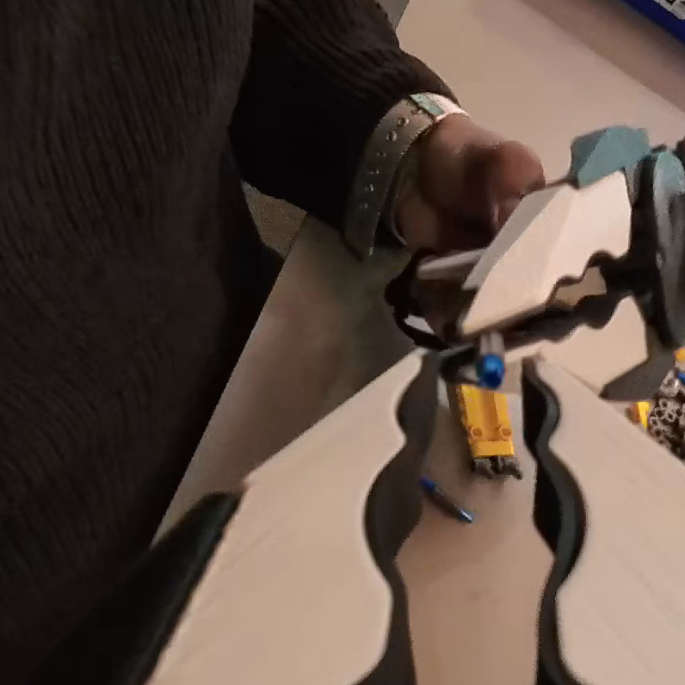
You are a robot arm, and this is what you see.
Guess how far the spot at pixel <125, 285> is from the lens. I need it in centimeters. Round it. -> Approx. 25 centimeters.
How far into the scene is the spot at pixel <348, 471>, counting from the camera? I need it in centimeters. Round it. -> Approx. 10 centimeters.
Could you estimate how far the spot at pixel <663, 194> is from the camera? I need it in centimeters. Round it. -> Approx. 24 centimeters.
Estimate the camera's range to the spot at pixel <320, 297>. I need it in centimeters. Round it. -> Approx. 35 centimeters.
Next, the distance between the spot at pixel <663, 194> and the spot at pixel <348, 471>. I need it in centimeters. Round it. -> Approx. 19 centimeters.
